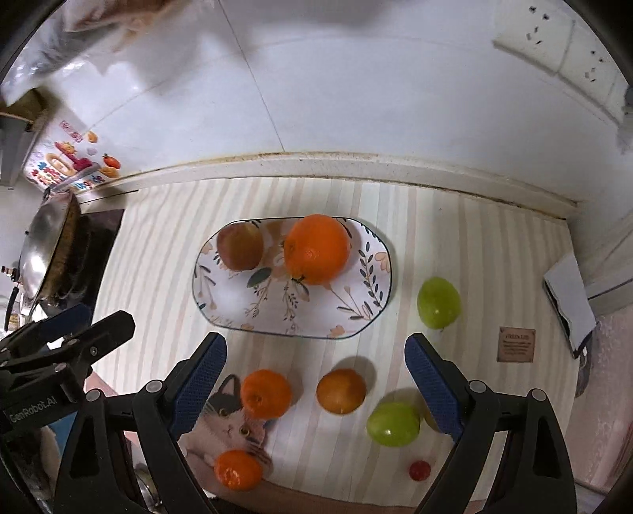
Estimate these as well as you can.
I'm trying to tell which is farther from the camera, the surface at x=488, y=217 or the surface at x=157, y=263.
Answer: Looks like the surface at x=157, y=263.
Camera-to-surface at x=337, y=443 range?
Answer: The surface at x=337, y=443 sits about 250 millimeters away.
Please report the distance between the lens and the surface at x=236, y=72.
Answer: Somewhere near 211 millimeters.
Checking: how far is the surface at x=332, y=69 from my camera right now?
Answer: About 201 millimeters.
